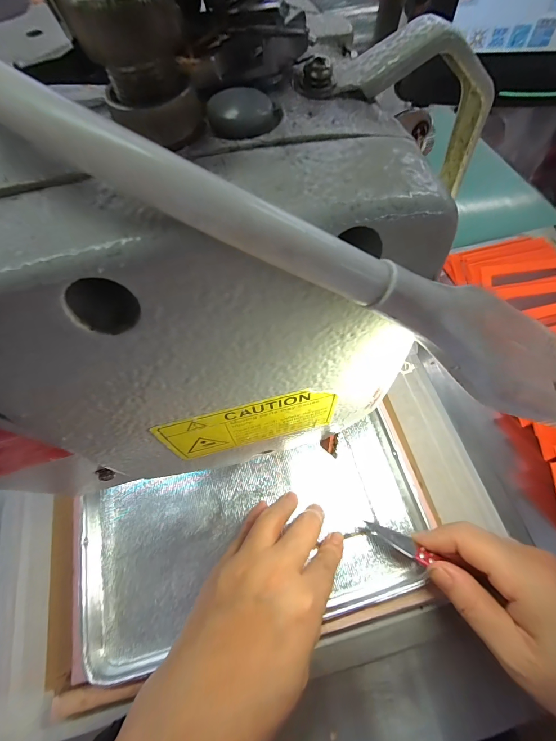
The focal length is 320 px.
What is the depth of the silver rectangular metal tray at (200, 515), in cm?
25.4
